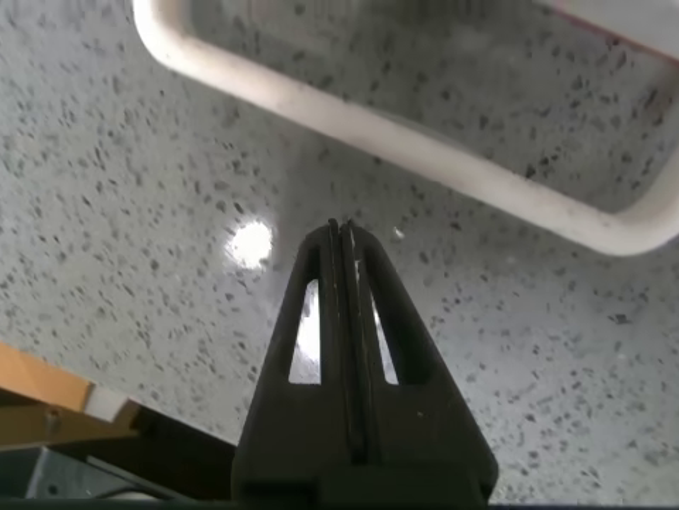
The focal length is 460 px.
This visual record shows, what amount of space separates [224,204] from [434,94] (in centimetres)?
7.6

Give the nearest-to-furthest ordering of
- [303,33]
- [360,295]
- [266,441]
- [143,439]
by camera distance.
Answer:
[266,441]
[360,295]
[303,33]
[143,439]

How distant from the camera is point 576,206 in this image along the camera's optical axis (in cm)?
12.0

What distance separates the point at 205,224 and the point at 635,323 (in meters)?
0.149

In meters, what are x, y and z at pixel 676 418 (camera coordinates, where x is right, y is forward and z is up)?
(0.118, 0.169, -0.057)

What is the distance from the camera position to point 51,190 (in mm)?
155

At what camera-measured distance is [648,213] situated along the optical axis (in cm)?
12.0

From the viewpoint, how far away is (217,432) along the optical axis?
0.587 ft

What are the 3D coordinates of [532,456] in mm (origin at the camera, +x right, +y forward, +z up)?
(72, 176, -75)

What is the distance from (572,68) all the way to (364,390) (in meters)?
0.119

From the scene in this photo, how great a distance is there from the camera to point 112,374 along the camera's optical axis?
0.173m

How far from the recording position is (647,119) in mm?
144

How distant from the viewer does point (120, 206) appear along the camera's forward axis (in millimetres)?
156

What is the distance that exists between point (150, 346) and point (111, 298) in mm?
23

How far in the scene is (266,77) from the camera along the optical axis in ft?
0.374

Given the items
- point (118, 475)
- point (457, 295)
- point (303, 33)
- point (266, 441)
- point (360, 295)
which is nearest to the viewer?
point (266, 441)

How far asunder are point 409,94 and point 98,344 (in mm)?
145

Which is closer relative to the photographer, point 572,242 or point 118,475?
point 572,242

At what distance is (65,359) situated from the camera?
172mm

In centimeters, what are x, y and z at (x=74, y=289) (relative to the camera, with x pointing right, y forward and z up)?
(-10.0, 16.4, -1.3)

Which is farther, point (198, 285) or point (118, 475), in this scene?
point (118, 475)

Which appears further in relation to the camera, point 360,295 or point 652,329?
point 652,329

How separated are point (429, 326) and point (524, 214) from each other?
0.058 m
